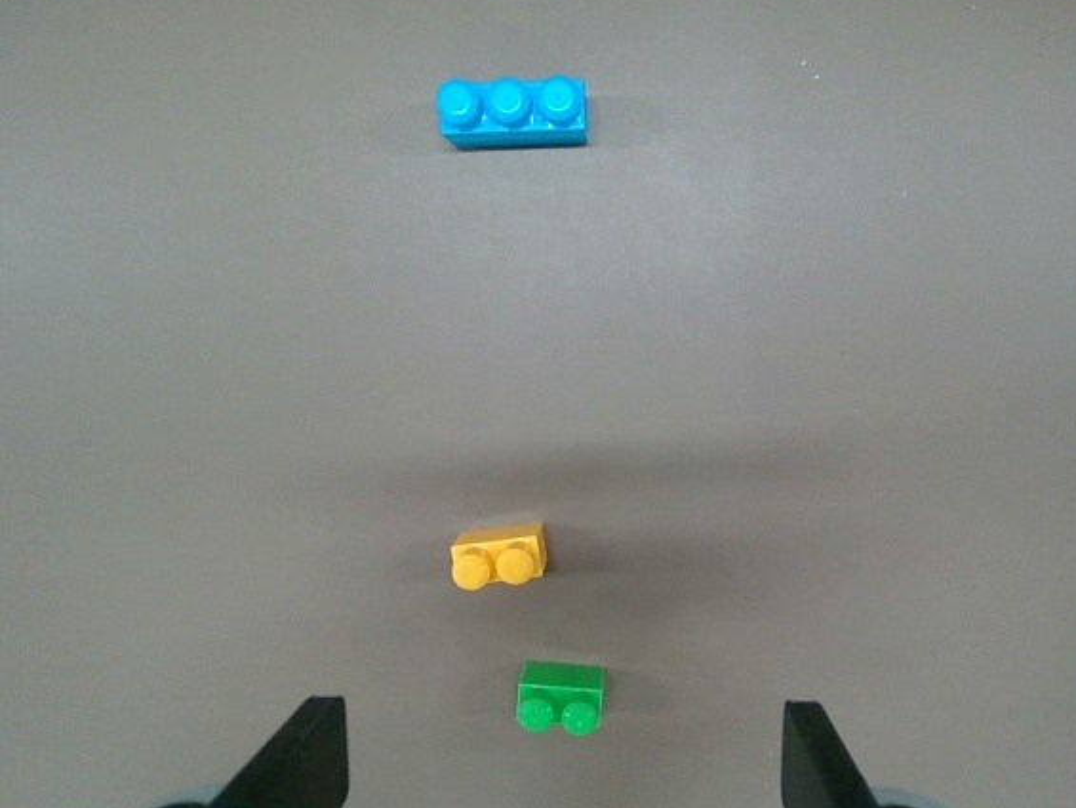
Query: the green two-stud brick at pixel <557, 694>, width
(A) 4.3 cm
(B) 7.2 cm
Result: (A) 4.3 cm
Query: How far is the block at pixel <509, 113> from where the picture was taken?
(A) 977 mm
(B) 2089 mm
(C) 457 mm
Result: (C) 457 mm
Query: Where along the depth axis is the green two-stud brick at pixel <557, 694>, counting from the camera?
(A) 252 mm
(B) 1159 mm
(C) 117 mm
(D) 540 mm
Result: (D) 540 mm
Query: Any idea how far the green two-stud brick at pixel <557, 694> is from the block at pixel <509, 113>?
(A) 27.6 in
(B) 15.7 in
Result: (B) 15.7 in
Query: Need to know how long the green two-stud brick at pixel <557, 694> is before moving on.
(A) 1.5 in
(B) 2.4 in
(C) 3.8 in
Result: (B) 2.4 in
